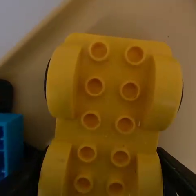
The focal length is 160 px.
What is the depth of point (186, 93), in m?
0.10
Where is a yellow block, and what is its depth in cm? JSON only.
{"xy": [108, 107], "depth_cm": 7.2}
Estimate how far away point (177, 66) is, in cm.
6.5
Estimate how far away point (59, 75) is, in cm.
6.3
